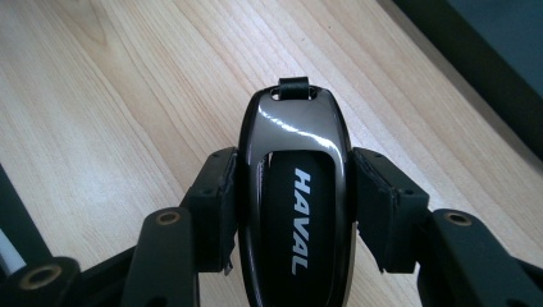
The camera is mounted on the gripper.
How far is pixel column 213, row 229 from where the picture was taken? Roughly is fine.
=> about 7 cm
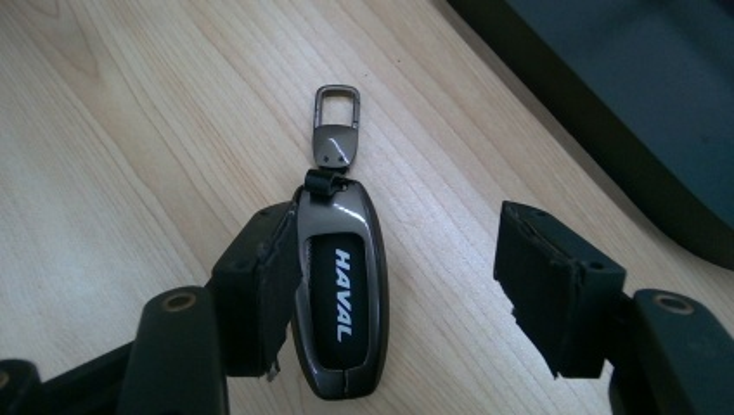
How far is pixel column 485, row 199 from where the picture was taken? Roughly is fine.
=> about 18 cm
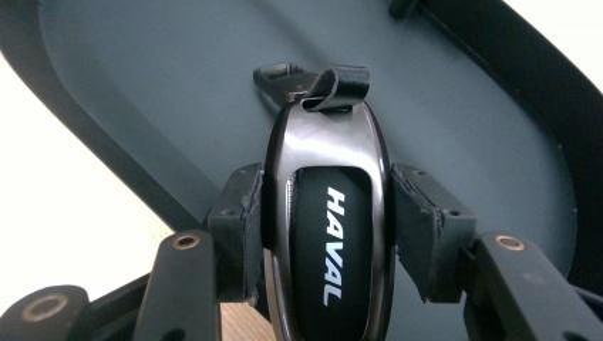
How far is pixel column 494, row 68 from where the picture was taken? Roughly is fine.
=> about 15 cm
